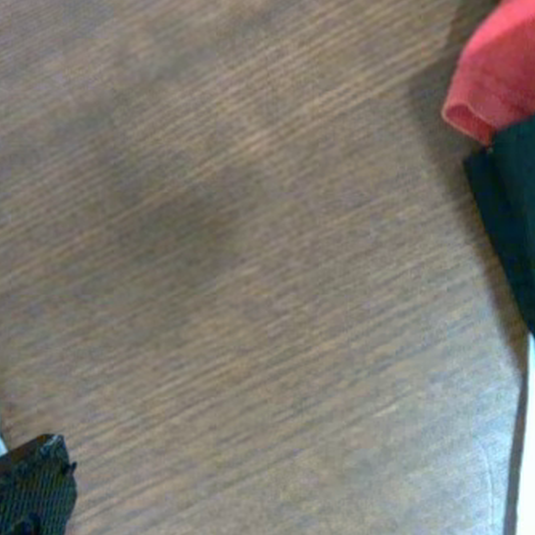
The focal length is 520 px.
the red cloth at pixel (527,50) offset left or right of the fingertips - 0.07 m right.
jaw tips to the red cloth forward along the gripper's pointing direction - 0.12 m.
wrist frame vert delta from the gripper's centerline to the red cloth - 0.07 m up.
